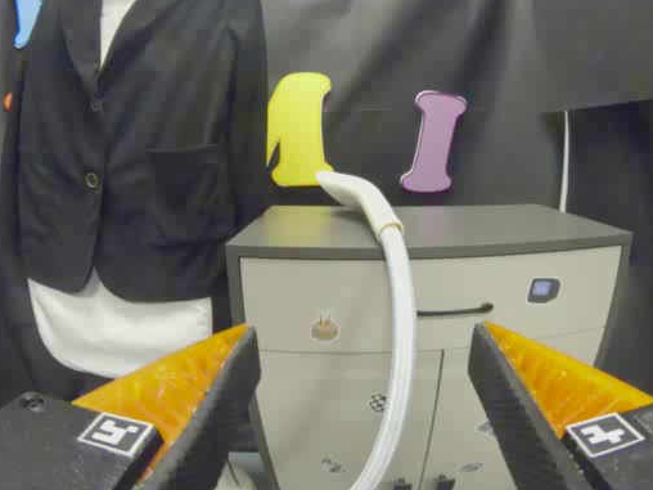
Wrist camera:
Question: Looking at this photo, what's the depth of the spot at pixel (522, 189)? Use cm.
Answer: around 100.5 centimetres

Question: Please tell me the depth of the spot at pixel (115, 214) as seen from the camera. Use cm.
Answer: around 54.3 centimetres

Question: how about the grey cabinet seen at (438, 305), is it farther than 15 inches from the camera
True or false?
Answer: true

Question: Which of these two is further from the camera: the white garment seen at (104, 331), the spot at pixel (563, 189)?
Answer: the spot at pixel (563, 189)

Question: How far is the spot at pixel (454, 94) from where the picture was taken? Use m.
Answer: around 0.967 metres

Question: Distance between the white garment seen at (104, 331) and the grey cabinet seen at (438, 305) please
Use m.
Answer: around 0.476 metres

